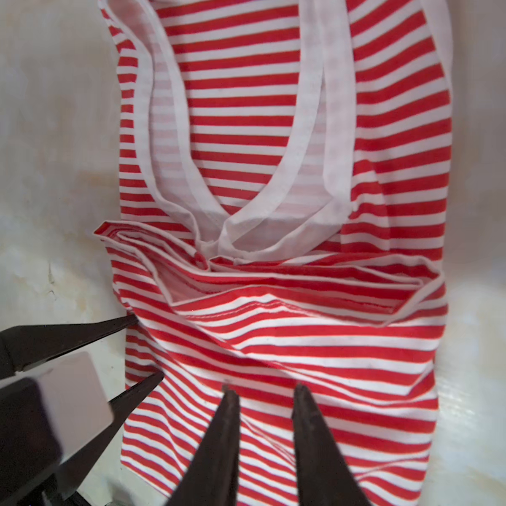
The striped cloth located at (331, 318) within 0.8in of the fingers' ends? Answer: no
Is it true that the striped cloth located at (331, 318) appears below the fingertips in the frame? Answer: no
